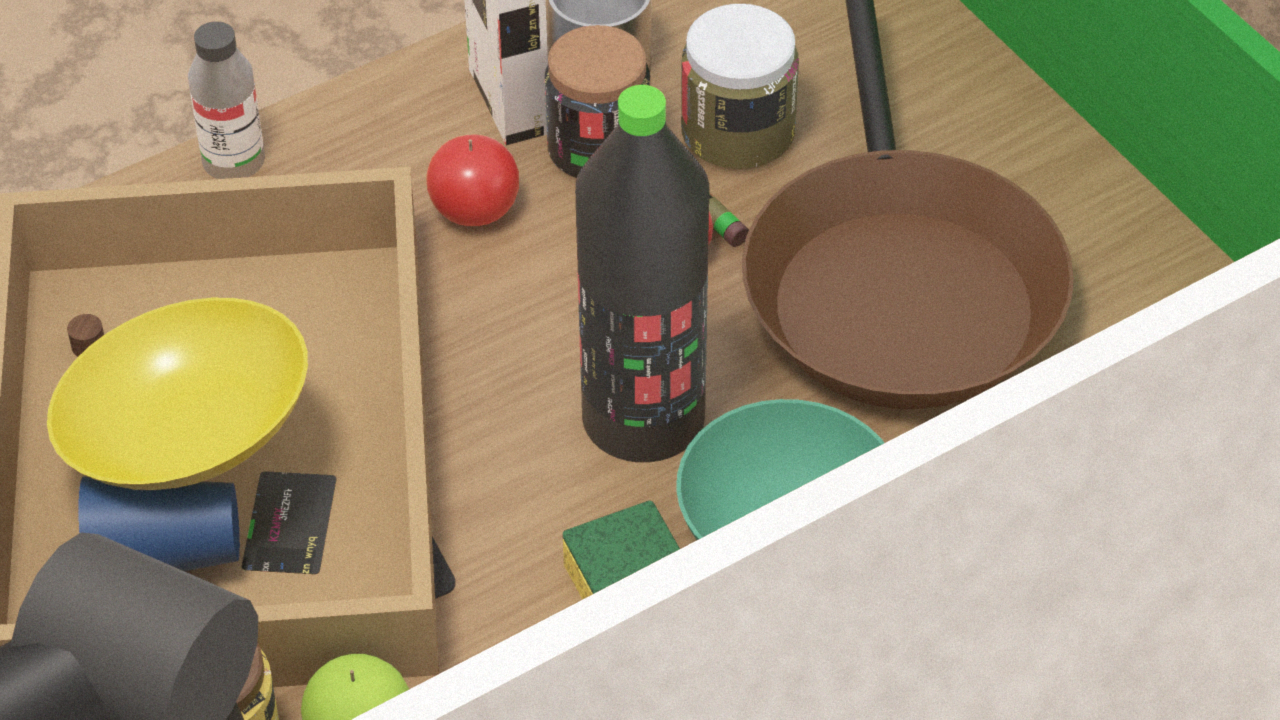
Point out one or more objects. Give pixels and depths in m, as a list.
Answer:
- bowl (178,393): 2.040 m
- pan (904,264): 2.186 m

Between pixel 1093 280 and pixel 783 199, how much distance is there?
23.8cm

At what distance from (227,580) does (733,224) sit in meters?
0.473

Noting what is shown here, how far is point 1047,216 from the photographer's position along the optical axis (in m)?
2.161

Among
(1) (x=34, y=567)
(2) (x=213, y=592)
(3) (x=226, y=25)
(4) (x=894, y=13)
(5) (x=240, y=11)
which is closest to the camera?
(2) (x=213, y=592)

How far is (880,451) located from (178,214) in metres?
0.875

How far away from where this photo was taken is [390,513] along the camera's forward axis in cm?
203.7

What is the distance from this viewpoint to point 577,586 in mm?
1991

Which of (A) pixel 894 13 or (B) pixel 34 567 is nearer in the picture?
(B) pixel 34 567

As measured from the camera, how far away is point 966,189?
2.202 meters

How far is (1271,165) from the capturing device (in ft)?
6.880

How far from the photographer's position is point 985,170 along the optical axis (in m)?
2.192

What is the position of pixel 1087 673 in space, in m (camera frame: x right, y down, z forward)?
(0.257, 0.180, 1.686)

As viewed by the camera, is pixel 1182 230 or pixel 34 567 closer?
pixel 34 567

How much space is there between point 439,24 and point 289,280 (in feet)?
4.210

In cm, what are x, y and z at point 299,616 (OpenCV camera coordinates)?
(-21.9, 16.5, 189.2)

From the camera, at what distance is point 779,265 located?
2177mm

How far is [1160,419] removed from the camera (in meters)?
1.527
